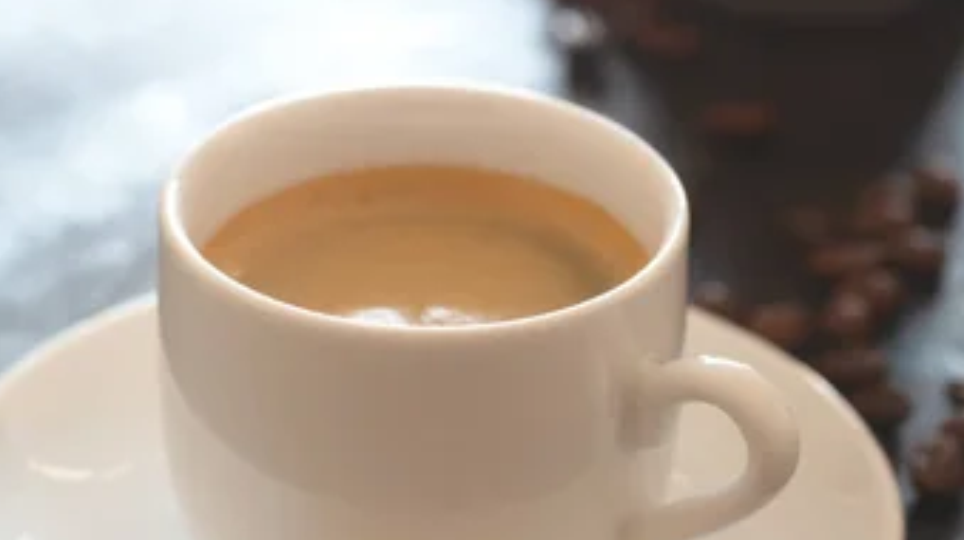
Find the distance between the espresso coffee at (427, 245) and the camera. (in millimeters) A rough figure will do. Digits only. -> 485
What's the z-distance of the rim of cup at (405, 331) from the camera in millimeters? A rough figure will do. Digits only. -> 439
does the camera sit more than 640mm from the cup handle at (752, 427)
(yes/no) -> no
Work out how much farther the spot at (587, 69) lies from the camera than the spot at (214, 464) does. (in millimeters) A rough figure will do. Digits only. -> 181
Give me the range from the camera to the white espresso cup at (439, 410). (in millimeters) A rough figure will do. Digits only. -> 443
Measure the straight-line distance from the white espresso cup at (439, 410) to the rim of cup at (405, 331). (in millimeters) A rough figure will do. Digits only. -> 11
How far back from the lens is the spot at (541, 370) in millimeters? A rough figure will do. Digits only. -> 445
